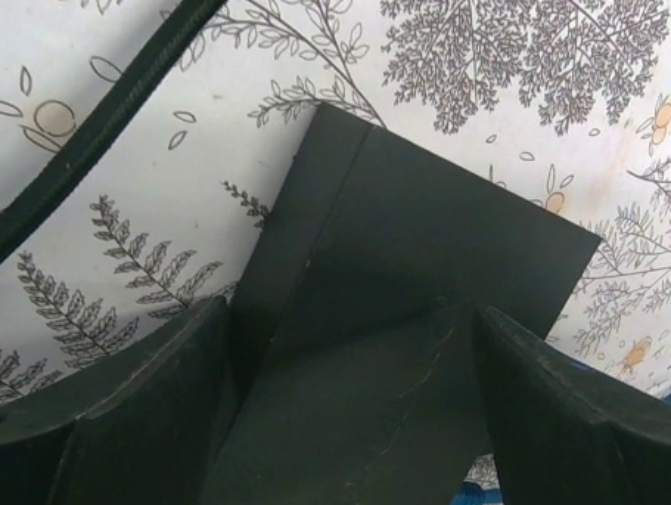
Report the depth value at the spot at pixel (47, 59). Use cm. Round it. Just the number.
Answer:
11
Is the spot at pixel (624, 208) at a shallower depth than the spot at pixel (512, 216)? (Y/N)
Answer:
N
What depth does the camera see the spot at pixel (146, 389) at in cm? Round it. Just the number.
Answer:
9
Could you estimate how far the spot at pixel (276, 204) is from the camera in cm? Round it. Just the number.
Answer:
15
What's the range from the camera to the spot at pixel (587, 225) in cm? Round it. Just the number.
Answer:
22
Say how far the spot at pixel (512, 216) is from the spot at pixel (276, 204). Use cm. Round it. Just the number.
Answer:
6
